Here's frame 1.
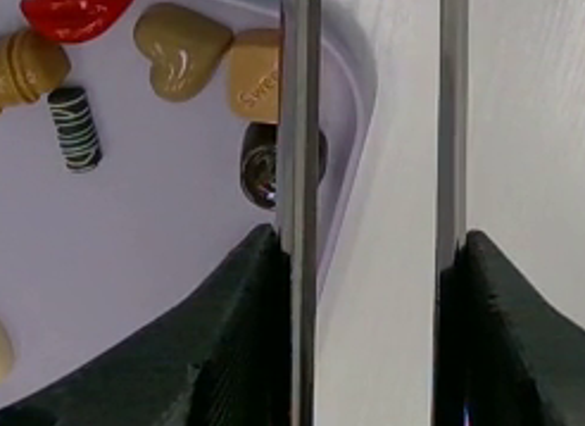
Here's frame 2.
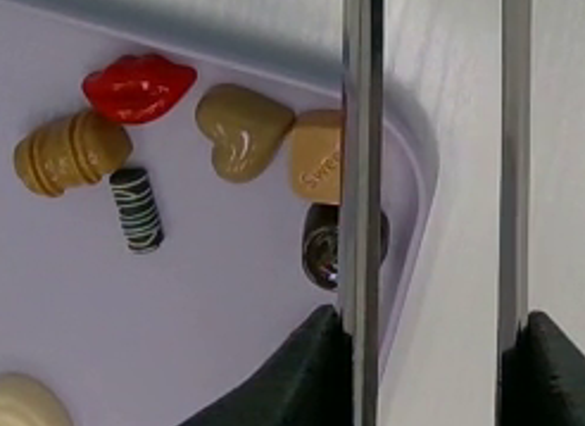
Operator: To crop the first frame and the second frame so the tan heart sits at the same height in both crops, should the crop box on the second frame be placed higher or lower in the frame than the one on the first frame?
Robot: Lower
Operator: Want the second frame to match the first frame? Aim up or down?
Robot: Down
